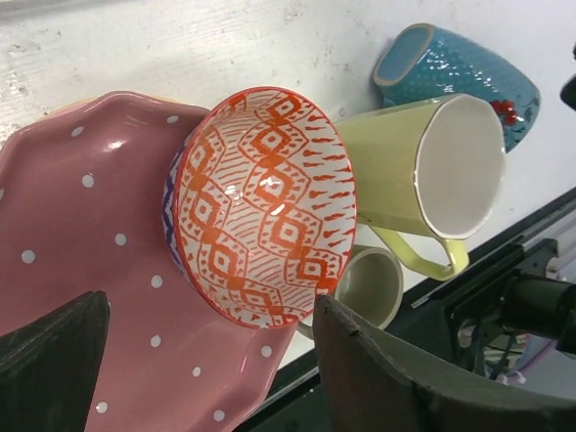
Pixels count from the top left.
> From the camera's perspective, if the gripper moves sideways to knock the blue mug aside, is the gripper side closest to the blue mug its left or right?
Right.
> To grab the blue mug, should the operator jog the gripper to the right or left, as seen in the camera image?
Right.
